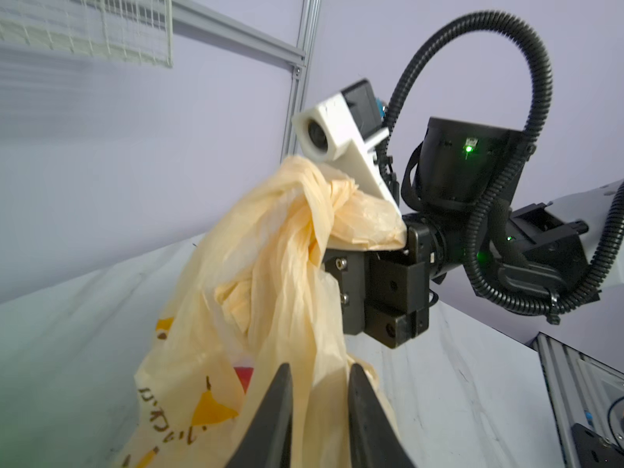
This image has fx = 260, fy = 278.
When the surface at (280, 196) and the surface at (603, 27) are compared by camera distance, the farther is the surface at (603, 27).
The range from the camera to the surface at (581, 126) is 439 mm.
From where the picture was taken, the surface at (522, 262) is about 171 mm away.
